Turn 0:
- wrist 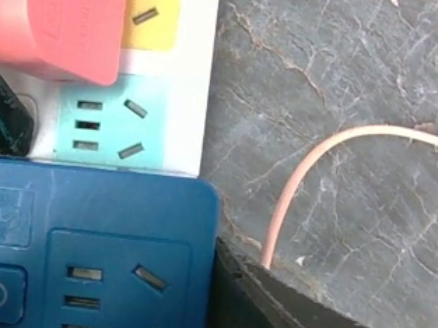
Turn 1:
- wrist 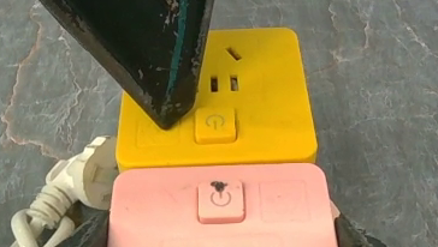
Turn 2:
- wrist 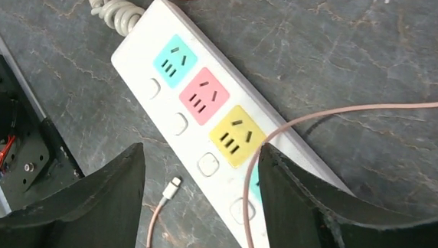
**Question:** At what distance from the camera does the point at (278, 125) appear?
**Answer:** About 23 cm.

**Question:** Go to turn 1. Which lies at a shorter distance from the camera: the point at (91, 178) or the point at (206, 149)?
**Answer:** The point at (206, 149).

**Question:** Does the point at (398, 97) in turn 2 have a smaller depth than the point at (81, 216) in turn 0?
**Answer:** No.

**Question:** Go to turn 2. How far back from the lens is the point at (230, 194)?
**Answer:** About 24 cm.

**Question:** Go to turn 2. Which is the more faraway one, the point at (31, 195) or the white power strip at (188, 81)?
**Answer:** The point at (31, 195).

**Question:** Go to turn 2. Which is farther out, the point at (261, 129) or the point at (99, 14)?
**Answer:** The point at (99, 14).

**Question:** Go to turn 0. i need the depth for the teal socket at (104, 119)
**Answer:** About 18 cm.

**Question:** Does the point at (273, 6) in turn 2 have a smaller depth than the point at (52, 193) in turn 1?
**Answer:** No.

